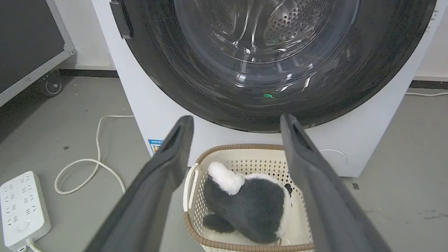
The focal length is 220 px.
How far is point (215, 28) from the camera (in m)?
0.424
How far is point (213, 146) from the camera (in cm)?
58.7
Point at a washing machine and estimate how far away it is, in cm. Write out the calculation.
Location: (254, 36)
Edges: (114, 64), (419, 64)
Apparent size = 419 - 114 = 305 px
Real size ≈ 59.7 cm
Depth = focal length × real size / apparent size = 220 × 59.7 / 305 = 43.1 cm
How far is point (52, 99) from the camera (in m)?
1.033
